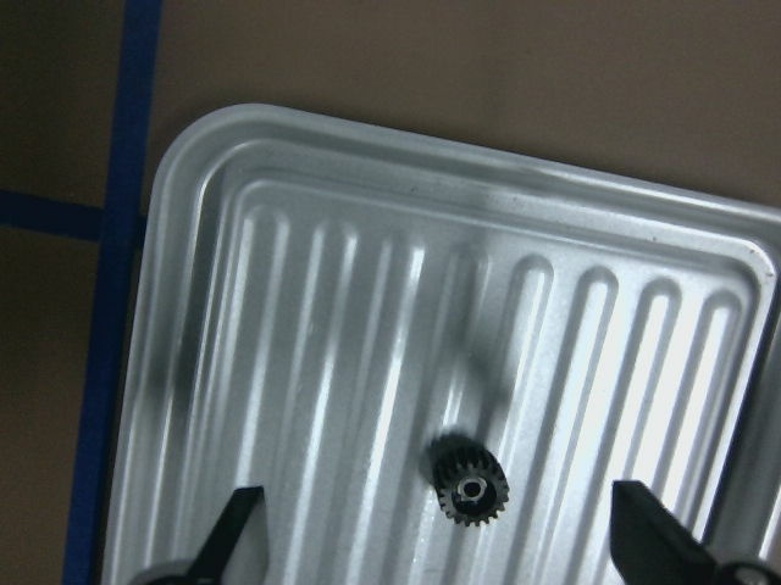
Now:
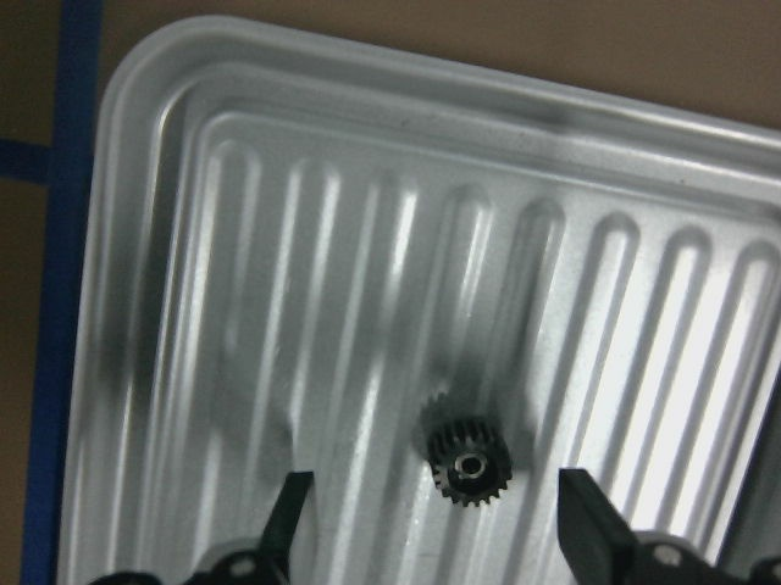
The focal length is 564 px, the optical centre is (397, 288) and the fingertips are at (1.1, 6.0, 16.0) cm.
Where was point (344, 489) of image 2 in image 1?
[358, 510]
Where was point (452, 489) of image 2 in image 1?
[455, 510]
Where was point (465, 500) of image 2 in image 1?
[467, 520]
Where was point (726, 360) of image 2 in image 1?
[696, 394]
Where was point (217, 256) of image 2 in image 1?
[249, 305]
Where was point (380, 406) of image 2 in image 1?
[390, 436]
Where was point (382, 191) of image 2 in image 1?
[394, 248]
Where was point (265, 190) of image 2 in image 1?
[292, 247]
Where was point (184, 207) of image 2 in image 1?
[221, 262]
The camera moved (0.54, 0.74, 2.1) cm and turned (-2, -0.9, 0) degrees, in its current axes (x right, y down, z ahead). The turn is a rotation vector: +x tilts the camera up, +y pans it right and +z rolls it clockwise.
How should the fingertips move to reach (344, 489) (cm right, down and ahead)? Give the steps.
Same point in image 1: (358, 510)
Lens distortion: small
With the camera's turn undone = (358, 510) rotated by (2, 0.9, 0) degrees = (367, 487)
Shift in x = 367 - 344 = 23 px
Pixels from centre = 367 - 397 = -30 px
Depth = (focal length · move right - pixels from centre · move ahead) / shift = (564 · 0.54 - (-30) · 2.1) / 23 = (304.56 - (-63)) / 23 = 367.56 / 23 = 16.0 cm
Right of the camera = (x - centre x) · depth / focal length = (344 - 397) · 16.0 / 564 = -1.5 cm
Down from the camera = (y - centre y) · depth / focal length = (489 - 288) · 16.0 / 564 = 5.7 cm
From the fingertips = (right, down, depth) - fingertips = (-1.5, 5.7, 16.0) - (1.1, 6.0, 16.0) = (-2.6, -0.3, 0.0) cm
If I closed now, would that point be between the fingertips? maybe
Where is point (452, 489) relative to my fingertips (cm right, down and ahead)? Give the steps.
Same point in image 1: (455, 510)
Lens distortion: small
With the camera's turn undone = (455, 510) rotated by (2, 0.9, 0) degrees = (463, 488)
Shift in x = 463 - 452 = 11 px
Pixels from centre = 463 - 397 = 66 px
Depth = (focal length · move right - pixels from centre · move ahead) / shift = (564 · 0.54 - 66 · 2.1) / 11 = (304.56 - 138.6) / 11 = 165.96 / 11 = 15.1 cm
Right of the camera = (x - centre x) · depth / focal length = (452 - 397) · 15.1 / 564 = 1.5 cm
Down from the camera = (y - centre y) · depth / focal length = (489 - 288) · 15.1 / 564 = 5.4 cm
From the fingertips = (right, down, depth) - fingertips = (1.5, 5.4, 15.1) - (1.1, 6.0, 16.0) = (0.4, -0.6, -0.9) cm
If I closed now, would that point be between the fingertips? yes
